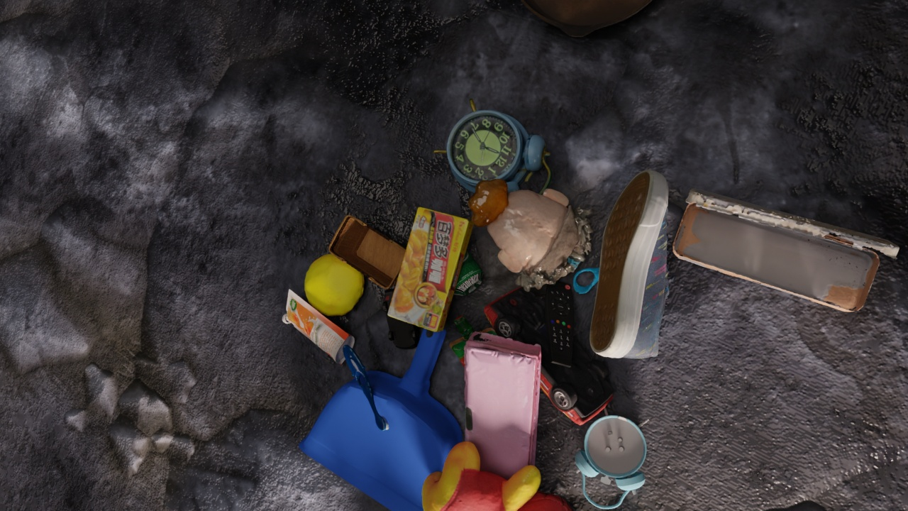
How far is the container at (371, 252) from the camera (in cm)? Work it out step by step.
Opposite edges: (336, 232), (399, 271)
Real size ≈ 10.6 cm
Apparent size = √((399 - 336)² + (271 - 232)²) = 74 px
Focal length ≈ 650 px
Distance = focal length · real size / apparent size = 650 · 10.6 / 74 = 93.1 cm
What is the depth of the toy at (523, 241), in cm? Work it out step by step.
Opposite edges: (472, 222), (588, 222)
Real size ≈ 14.7 cm
Apparent size = 588 - 472 = 116 px
Distance = focal length · real size / apparent size = 650 · 14.7 / 116 = 82.4 cm
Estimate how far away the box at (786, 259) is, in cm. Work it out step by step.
Opposite edges: (679, 223), (874, 279)
Real size ≈ 23.4 cm
Apparent size = √((874 - 679)² + (279 - 223)²) = 203 px
Distance = focal length · real size / apparent size = 650 · 23.4 / 203 = 74.9 cm
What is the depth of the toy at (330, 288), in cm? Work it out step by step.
Opposite edges: (308, 268), (357, 302)
Real size ≈ 8.9 cm
Apparent size = √((357 - 308)² + (302 - 268)²) = 60 px
Distance = focal length · real size / apparent size = 650 · 8.9 / 60 = 96.4 cm
